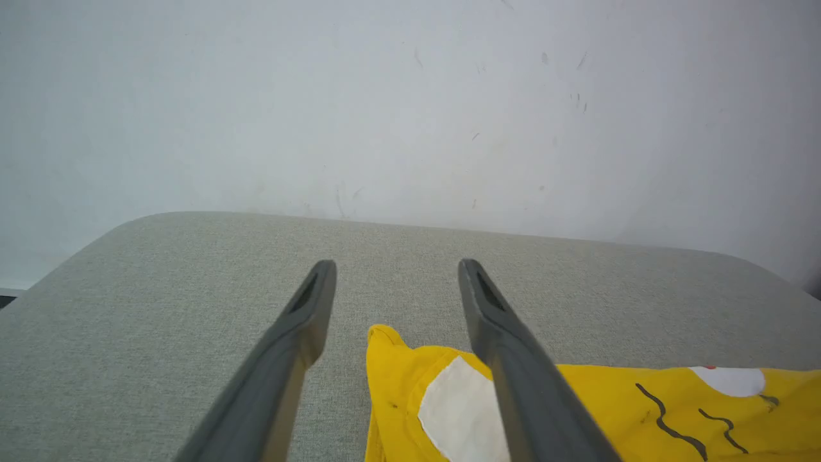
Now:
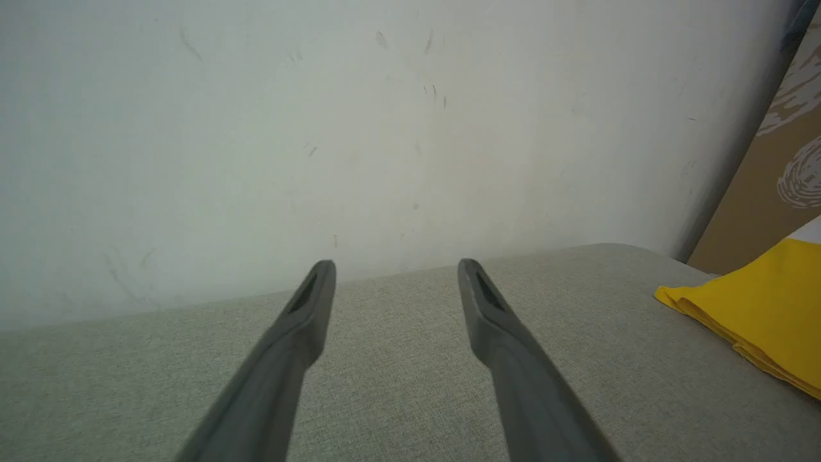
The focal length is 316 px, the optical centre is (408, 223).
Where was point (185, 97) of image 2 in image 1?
[407, 91]
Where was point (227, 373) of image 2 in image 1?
[430, 252]
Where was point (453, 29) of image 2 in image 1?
[603, 51]
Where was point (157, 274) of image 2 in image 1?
[360, 202]
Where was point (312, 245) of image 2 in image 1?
[457, 203]
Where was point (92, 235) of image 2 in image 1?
[333, 170]
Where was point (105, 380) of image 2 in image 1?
[366, 243]
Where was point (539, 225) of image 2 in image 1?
[651, 226]
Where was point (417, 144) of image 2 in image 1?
[554, 138]
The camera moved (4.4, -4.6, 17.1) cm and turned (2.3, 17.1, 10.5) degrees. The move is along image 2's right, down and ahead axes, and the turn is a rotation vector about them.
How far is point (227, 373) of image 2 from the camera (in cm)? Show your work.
Same point in image 1: (430, 252)
Lens distortion: small
Corrected for the turn = (430, 252) rotated by (-2.3, -17.1, -10.5) degrees = (341, 270)
Disparity in x = 341 - 227 = 114 px
Pixels from centre = 341 - 408 = -67 px
Depth = (focal length * move right - pixels from centre * move ahead) / disparity = (316 * 4.4 - (-67) * 17.1) / 114 = (1390.4 - (-1145.7)) / 114 = 2536.1 / 114 = 22.2 cm
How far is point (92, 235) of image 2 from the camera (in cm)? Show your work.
Same point in image 1: (333, 170)
Lens distortion: too large to triangulate
Depth: about 34.0 cm
